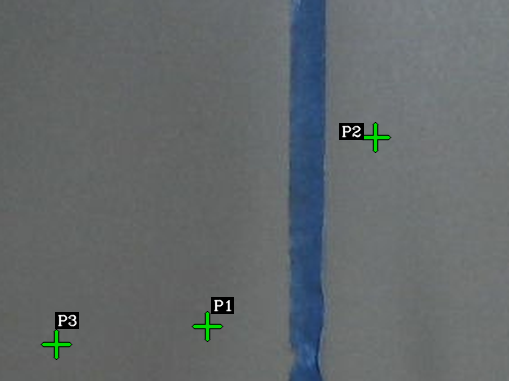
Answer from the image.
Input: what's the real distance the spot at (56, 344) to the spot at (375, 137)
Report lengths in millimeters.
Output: approximately 109 mm
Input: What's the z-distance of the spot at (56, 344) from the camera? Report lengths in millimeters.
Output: approximately 232 mm
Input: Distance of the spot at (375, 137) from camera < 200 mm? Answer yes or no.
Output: no
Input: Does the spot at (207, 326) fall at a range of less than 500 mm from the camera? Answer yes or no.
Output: yes
